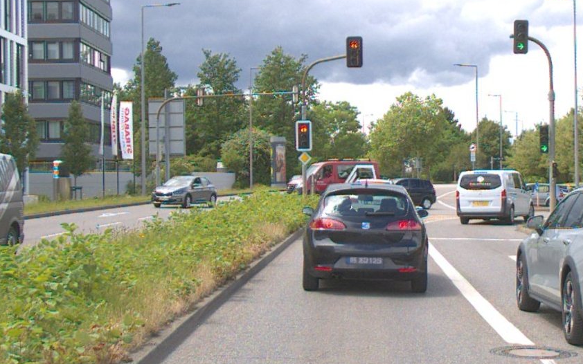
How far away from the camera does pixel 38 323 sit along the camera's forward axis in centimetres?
794

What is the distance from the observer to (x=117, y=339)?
329 inches

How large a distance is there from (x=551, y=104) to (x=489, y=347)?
81.5ft

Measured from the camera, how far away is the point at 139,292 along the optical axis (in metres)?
11.1

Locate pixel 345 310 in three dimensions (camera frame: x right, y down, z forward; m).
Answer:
(0.64, 1.44, 13.15)

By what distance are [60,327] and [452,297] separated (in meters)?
8.05

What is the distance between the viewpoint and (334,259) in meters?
14.6

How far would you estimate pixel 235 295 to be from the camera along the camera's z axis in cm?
1463

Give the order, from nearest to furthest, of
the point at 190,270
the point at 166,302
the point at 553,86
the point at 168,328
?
the point at 168,328 → the point at 166,302 → the point at 190,270 → the point at 553,86

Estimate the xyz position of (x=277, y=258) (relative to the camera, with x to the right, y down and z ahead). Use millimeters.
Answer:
(-261, 1378, 21291)

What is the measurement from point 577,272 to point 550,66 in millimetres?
24583

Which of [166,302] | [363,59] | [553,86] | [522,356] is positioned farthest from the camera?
[363,59]

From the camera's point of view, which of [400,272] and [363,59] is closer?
[400,272]

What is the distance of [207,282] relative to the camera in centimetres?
1342

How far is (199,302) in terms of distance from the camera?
12452 mm

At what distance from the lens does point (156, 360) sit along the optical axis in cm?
910

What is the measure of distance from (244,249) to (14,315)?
947cm

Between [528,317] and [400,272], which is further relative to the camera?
[400,272]

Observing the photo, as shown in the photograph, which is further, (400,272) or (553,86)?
(553,86)

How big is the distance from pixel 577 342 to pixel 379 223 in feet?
15.2

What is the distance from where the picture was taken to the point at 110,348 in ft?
26.8

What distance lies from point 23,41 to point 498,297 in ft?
232

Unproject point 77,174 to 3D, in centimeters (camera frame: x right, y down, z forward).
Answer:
(-1377, -44, 7363)
